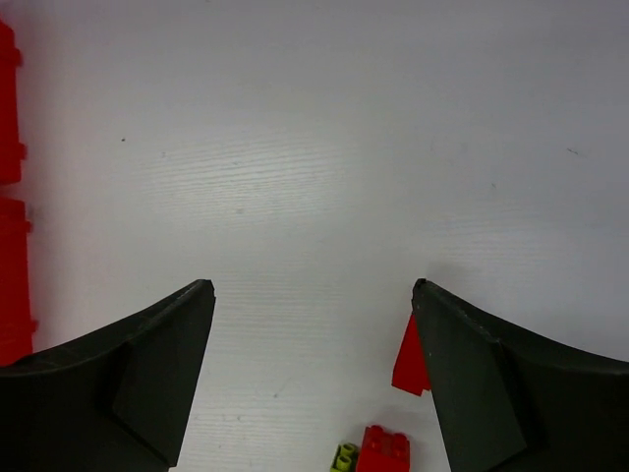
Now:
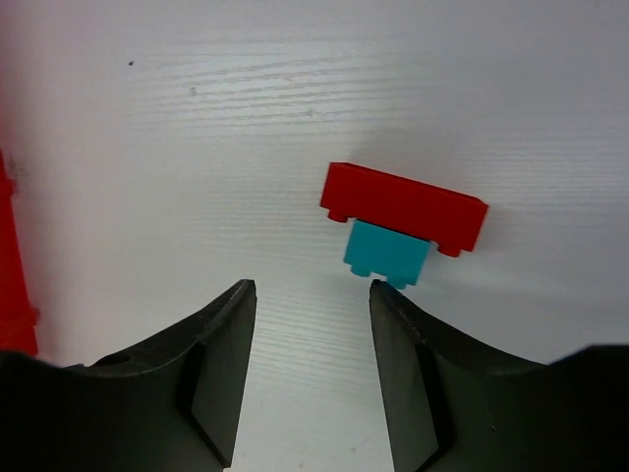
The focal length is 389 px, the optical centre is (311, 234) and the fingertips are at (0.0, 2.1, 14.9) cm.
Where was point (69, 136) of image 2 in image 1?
[76, 189]
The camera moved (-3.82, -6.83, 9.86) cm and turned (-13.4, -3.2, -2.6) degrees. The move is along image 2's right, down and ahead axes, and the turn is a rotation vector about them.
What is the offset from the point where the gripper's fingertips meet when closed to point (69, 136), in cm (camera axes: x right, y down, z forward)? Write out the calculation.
Match in image 1: (76, 189)
Lens distortion: small
With the camera's turn undone = (76, 189) rotated by (13.4, 3.2, 2.6) degrees = (96, 85)
Parallax in y = 85 - 136 = -51 px
Pixels from centre = 85 - 234 = -149 px
Depth = (focal length * move down - pixels from centre * move ahead) / parallax = (389 * (-6.83) - (-149) * 9.86) / (-51) = (-2656.87 - (-1469.14)) / (-51) = -1187.73 / (-51) = 23.3 cm
Right of the camera ≈ -14.7 cm
Down from the camera ≈ -6.0 cm
Offset = (right, down, depth) - fingertips = (-14.7, -6.0, 23.3) - (0.0, 2.1, 14.9) = (-14.7, -8.1, 8.4) cm
Would closing now pinch that exact spot? no
